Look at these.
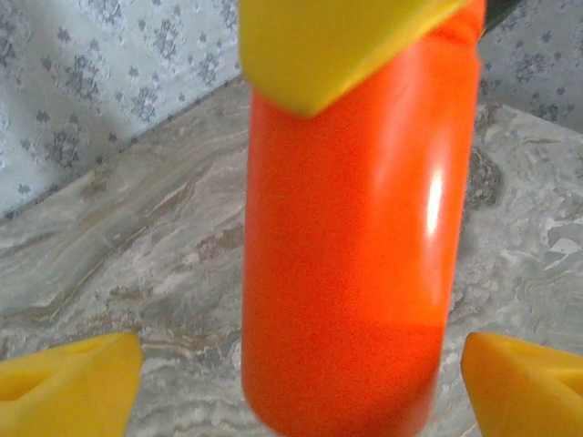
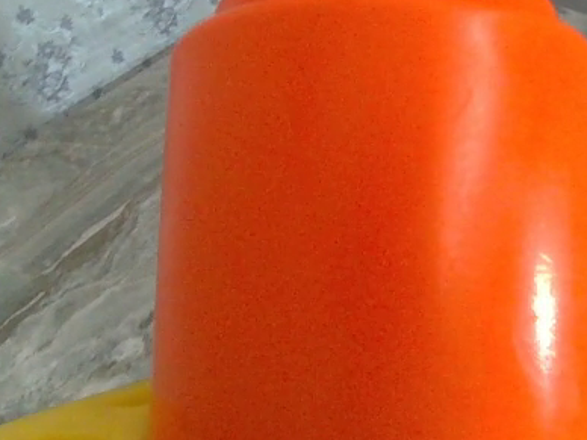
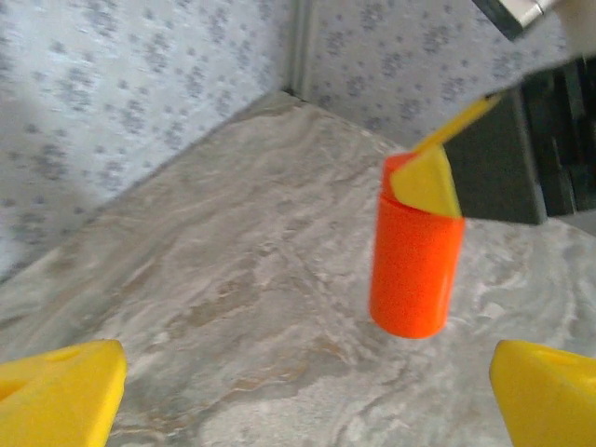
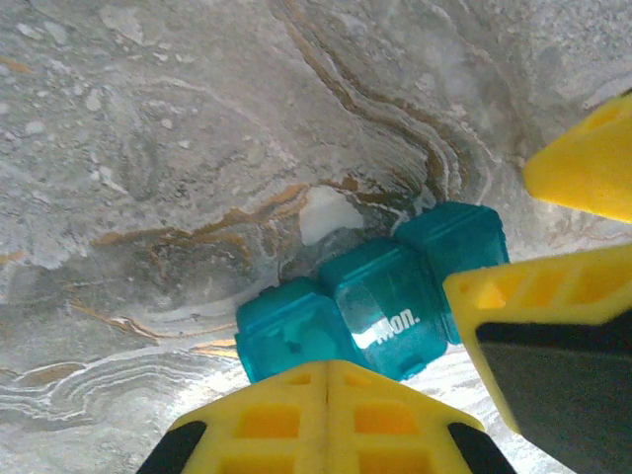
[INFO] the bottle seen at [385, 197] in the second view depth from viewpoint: 0.051 meters
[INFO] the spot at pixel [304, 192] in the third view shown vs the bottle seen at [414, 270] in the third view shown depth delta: 0.350 meters
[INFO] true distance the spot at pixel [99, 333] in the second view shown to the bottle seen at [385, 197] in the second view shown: 0.321 meters
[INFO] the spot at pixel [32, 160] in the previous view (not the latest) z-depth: 0.395 meters
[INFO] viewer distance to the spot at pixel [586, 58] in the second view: 0.059 meters
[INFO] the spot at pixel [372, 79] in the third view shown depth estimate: 0.686 meters
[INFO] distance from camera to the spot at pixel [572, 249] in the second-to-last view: 0.545 meters
